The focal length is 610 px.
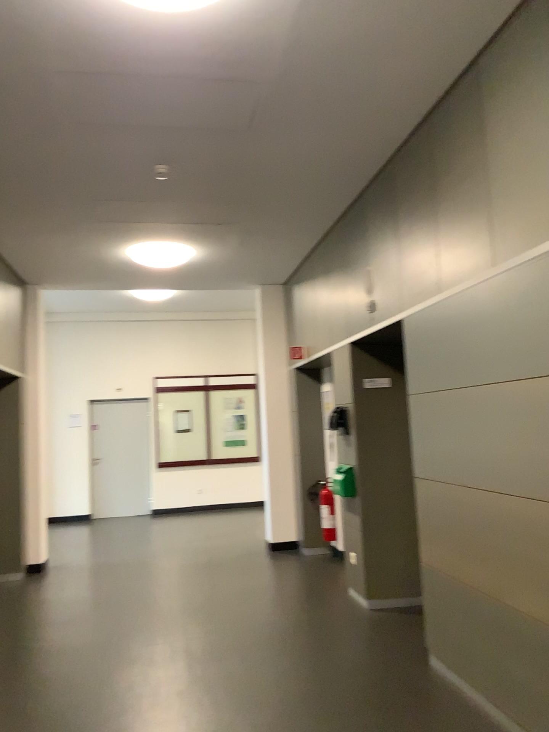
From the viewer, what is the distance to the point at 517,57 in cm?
253

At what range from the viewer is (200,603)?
15.8ft

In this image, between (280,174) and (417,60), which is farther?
(280,174)

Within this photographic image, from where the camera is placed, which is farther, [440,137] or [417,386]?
[417,386]

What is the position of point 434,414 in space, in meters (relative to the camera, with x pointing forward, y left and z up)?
(3.38, -0.88, -0.28)

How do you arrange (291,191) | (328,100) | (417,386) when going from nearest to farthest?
(328,100)
(417,386)
(291,191)

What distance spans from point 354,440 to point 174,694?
2297 mm

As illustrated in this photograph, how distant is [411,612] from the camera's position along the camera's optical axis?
4473 millimetres

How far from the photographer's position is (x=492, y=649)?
282 centimetres

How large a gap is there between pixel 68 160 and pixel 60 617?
333 centimetres

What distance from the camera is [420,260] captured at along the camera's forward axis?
11.5 ft

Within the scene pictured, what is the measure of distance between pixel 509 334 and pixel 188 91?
192cm

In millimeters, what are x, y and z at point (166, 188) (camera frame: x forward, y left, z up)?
(4180, 752, 1200)

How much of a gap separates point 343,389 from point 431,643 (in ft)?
6.61

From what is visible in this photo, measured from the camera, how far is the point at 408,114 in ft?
11.0

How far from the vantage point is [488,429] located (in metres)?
2.81

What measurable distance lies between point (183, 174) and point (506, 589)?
9.93 ft

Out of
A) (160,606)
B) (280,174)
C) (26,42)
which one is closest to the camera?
(26,42)

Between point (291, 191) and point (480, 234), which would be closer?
point (480, 234)

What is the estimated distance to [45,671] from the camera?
368 cm

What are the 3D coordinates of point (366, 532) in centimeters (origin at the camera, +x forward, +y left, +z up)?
(477, -71, -131)

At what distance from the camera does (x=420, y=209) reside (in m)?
3.47

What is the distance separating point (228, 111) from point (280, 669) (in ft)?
10.3
